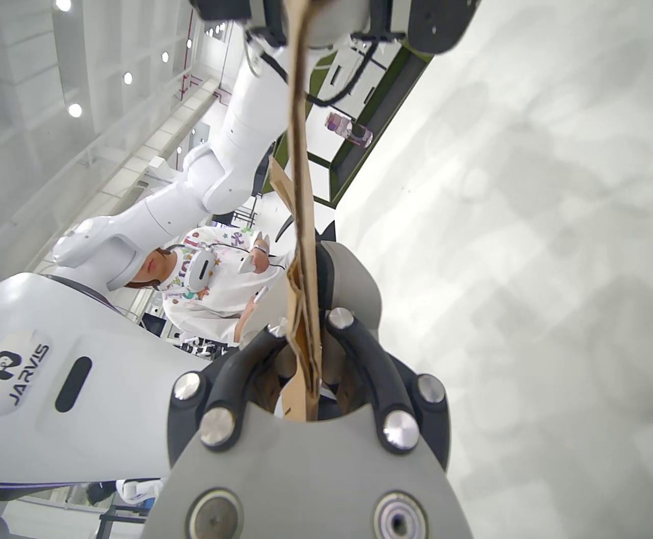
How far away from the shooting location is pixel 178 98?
5.648m

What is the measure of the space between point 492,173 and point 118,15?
20.129 ft

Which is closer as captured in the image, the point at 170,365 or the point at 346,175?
the point at 170,365

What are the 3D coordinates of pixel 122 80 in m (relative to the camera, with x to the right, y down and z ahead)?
(-3.675, -3.275, 4.196)

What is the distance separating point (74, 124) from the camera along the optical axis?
3696mm

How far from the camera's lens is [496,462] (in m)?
0.187

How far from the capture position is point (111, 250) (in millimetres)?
434

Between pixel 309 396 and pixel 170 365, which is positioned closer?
pixel 309 396

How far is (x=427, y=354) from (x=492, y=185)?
21.0cm

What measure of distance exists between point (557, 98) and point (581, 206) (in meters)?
0.116

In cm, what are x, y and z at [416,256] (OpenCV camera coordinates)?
(13.9, 0.0, 34.8)

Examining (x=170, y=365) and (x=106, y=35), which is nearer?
(x=170, y=365)

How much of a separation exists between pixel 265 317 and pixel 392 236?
358mm

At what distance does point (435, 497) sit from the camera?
0.045 metres

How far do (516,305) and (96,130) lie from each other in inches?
244.75

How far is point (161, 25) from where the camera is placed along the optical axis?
4.414m

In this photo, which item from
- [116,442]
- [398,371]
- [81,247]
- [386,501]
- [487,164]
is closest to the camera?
[386,501]

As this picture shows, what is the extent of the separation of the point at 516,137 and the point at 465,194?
7.6 cm

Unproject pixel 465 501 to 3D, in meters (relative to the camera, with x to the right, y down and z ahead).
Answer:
(0.135, 0.226, 0.198)

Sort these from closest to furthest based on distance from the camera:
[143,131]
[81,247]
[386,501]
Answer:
[386,501], [81,247], [143,131]

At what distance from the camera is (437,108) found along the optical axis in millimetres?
370

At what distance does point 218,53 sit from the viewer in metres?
5.339

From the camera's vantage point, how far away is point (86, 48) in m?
3.288
